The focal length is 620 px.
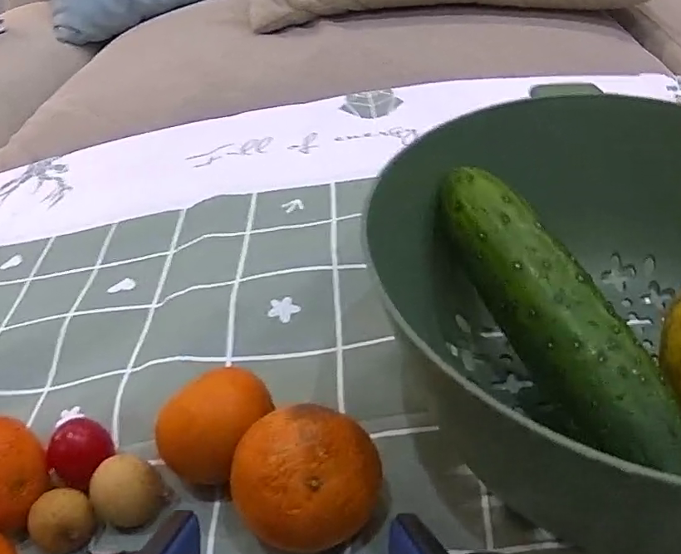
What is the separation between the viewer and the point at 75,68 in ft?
2.784

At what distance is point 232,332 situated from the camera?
274 mm

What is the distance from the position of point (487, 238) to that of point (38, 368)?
219 mm

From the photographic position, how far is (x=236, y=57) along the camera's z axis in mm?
607

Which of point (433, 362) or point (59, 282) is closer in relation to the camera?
point (433, 362)

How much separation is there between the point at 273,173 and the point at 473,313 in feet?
0.638

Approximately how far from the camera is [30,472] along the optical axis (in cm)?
19.8

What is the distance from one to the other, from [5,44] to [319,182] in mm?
711

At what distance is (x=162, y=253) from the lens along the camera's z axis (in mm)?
344

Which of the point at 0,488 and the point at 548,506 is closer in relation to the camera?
the point at 548,506

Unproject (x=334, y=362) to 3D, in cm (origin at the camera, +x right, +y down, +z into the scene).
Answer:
(-0.3, 3.5, 25.3)

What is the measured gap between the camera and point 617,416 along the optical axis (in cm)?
17.0

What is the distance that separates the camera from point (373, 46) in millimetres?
573

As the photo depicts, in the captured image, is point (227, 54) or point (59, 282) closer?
point (59, 282)

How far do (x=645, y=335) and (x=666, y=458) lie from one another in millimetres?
96

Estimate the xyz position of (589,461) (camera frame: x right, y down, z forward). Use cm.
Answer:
(5.0, 3.5, 11.3)

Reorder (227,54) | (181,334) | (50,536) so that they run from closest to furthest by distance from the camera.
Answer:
(50,536)
(181,334)
(227,54)

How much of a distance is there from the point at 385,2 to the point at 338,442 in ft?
1.849

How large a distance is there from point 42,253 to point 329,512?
0.959 feet

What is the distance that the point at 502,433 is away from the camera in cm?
12.9

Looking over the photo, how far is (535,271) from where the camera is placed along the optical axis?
200 mm

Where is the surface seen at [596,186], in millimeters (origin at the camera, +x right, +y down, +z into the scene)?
(112, -43, 257)

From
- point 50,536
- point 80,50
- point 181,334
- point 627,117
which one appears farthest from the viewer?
point 80,50
